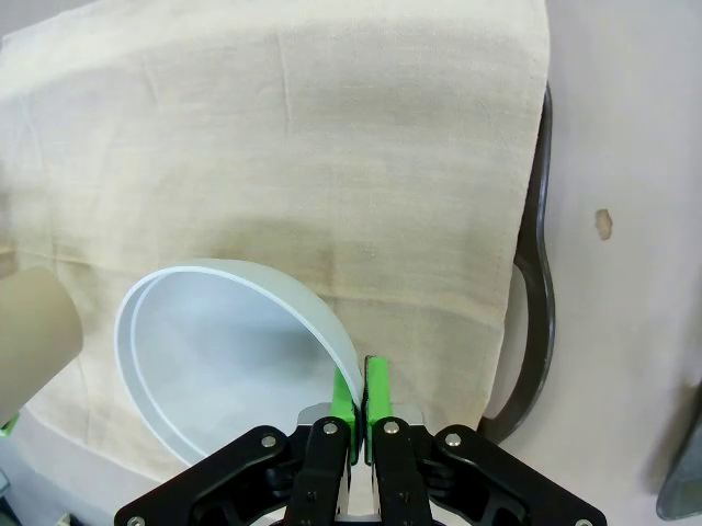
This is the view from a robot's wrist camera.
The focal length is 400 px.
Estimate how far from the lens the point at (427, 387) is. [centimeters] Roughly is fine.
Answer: 20 cm
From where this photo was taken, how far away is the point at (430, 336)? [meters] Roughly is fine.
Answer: 0.19 m
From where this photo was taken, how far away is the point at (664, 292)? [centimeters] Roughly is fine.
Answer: 17 cm
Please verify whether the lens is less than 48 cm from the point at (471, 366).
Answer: yes
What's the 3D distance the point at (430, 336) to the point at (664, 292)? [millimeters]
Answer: 138 mm
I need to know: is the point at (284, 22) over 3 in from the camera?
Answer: yes
